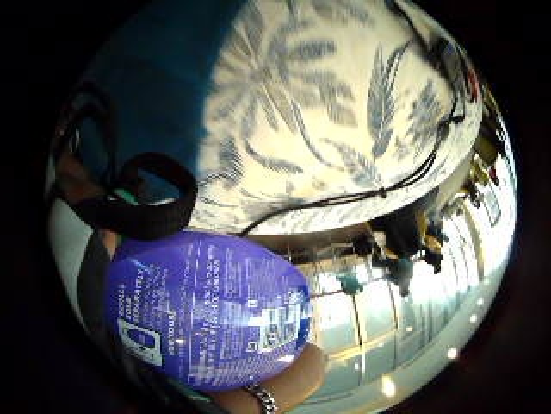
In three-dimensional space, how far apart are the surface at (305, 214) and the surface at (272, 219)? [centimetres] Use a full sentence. The straight-line distance between the surface at (305, 214) and the surface at (272, 219) is 4.7 cm.
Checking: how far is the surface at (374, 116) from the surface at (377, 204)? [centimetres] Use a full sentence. From the surface at (374, 116) to the surface at (377, 204) it is 15.4 cm.
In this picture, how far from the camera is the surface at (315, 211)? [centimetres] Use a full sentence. The surface at (315, 211) appears at a camera distance of 17.9 cm.
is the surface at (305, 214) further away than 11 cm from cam Yes
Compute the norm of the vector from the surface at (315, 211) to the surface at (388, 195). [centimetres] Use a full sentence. The segment joining the surface at (315, 211) and the surface at (388, 195) has a length of 12.3 cm.
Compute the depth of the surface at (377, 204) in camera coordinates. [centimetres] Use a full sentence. The surface at (377, 204) appears at a camera distance of 18.3 cm.
